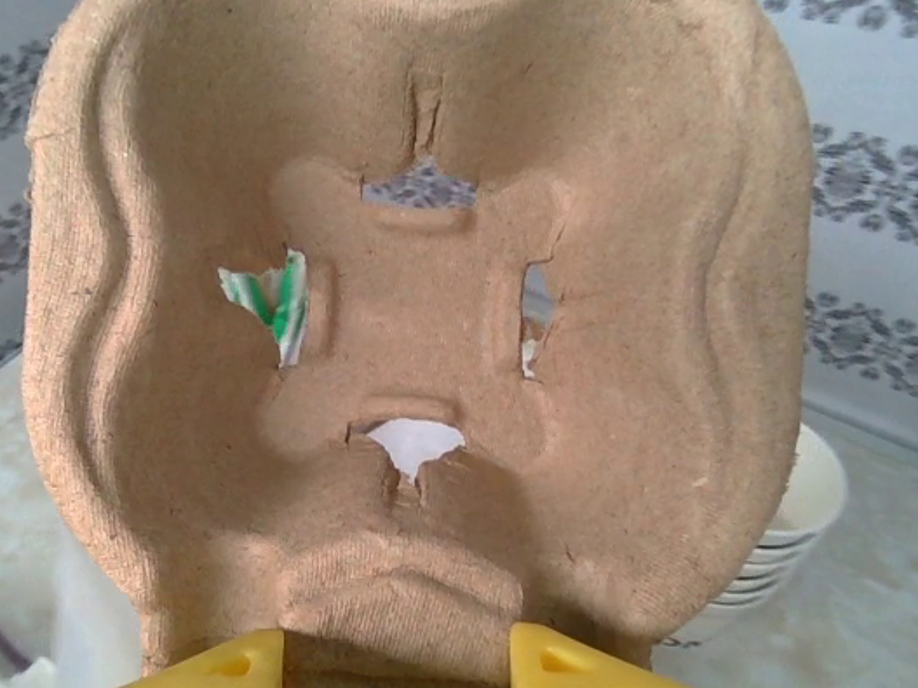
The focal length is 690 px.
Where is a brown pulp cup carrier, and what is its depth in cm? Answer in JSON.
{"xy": [215, 119], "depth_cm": 10.4}
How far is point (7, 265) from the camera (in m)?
0.750
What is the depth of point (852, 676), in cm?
47.4
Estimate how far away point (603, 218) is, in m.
0.112
